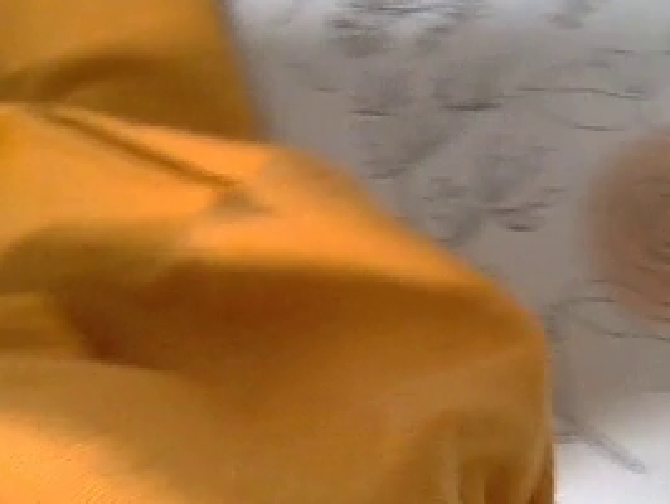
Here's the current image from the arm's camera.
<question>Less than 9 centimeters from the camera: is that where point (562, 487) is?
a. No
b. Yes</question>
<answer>a</answer>
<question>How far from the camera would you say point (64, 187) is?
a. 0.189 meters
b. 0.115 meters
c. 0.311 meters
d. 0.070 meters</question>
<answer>a</answer>
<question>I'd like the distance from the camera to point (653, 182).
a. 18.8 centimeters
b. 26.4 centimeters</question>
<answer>a</answer>
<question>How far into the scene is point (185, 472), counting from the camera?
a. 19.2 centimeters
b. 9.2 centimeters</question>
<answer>b</answer>
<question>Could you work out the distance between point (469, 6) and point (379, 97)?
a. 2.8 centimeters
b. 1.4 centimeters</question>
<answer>a</answer>
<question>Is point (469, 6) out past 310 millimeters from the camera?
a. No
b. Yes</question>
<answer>a</answer>
